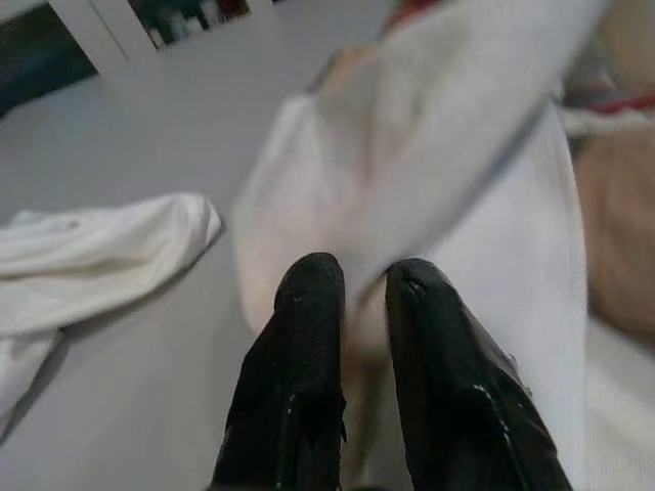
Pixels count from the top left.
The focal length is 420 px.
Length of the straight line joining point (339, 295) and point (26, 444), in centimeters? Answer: 19.4
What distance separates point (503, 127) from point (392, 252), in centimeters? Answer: 4.5
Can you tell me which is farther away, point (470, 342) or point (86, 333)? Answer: point (86, 333)
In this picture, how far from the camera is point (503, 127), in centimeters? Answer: 10.8
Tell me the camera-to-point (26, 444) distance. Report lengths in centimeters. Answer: 19.0
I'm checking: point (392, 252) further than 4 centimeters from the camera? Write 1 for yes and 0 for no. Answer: 1
